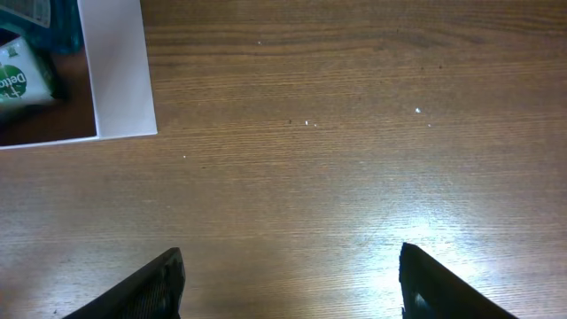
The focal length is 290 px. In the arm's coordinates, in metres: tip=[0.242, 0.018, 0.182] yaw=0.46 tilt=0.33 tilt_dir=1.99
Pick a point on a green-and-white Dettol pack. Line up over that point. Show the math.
Green-and-white Dettol pack: at (27, 74)
Spot straight below the gripper: (279, 174)
Error right in the picture ≈ -0.218 m
Error up in the picture ≈ 0.090 m
Picture right, in the arm's axes = (cos(yaw), sin(yaw)) = (cos(0.46), sin(0.46)) = (0.896, 0.444)
Picture up, in the arm's axes = (-sin(yaw), cos(yaw)) = (-0.444, 0.896)
Move = error right × picture right + error up × picture up = -0.218 × (0.896, 0.444) + 0.090 × (-0.444, 0.896) = (-0.235, -0.016) m
Target = tip + move = (0.242, 0.018) + (-0.235, -0.016) = (0.007, 0.002) m
Distance to move = √((-0.235)² + (-0.016)²) = 0.236 m
Already lined up (within 0.02 m)? 0.236 ≥ 0.02, so no
